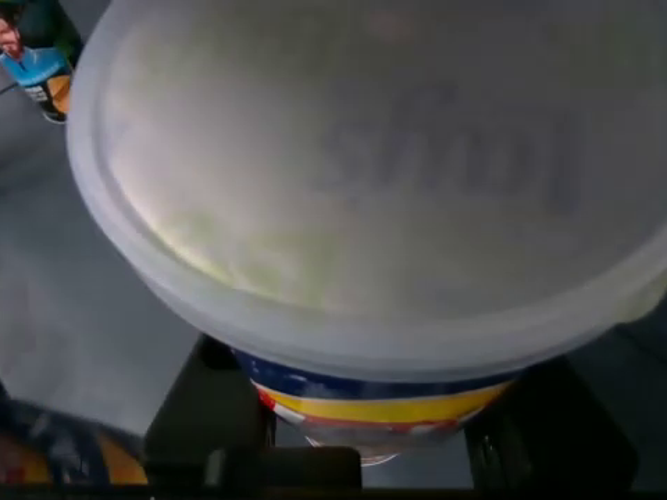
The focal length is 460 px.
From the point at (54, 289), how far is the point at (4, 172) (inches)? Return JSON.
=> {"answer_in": 5.6}
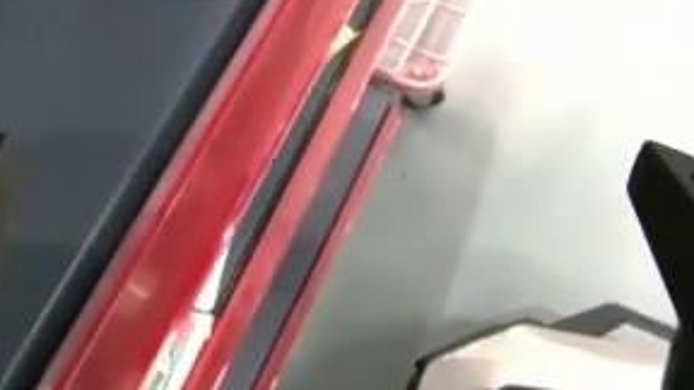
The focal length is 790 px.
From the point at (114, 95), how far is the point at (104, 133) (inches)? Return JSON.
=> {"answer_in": 0.6}
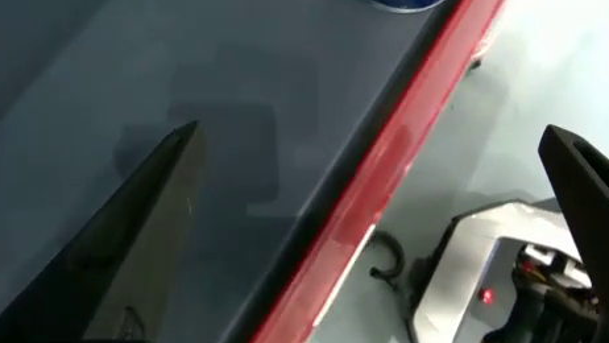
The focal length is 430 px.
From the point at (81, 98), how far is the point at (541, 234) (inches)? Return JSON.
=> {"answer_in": 38.1}
